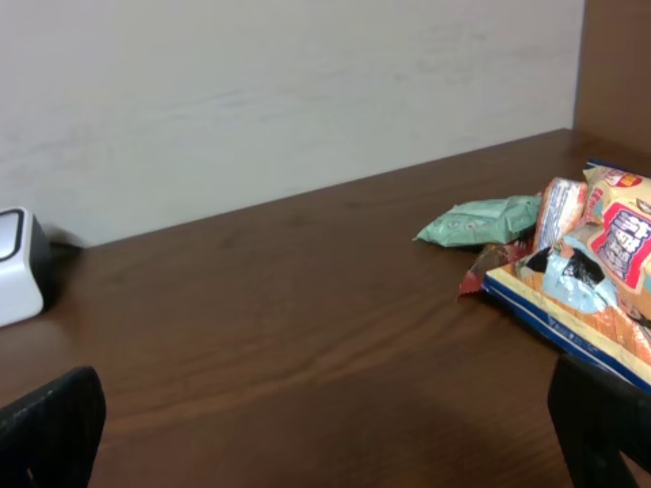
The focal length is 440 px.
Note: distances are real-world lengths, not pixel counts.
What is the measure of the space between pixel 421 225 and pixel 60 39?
443 millimetres

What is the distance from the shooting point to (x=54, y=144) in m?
0.508

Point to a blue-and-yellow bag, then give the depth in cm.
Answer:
(628, 271), 31.9 cm

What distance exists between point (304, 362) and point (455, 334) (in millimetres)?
118

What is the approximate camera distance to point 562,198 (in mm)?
343

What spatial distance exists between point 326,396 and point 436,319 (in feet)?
0.365

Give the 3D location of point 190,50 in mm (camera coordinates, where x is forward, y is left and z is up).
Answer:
(503, 156, 223)

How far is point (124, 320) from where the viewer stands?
16.70 inches

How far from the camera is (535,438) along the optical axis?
0.258 m

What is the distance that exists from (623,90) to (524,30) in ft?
0.491

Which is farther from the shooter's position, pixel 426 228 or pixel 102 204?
pixel 102 204

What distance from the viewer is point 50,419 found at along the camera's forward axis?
0.076m

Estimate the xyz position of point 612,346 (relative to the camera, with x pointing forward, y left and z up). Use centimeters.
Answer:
(27.1, -17.6, -6.3)

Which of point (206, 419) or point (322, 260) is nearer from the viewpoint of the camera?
point (206, 419)

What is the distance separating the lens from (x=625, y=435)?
0.242ft

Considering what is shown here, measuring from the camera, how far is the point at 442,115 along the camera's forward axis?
617 mm

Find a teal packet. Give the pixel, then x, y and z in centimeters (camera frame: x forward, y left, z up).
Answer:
[483,221], at (41.4, -14.8, 2.1)

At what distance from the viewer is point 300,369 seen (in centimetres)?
33.6

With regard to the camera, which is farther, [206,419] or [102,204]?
[102,204]
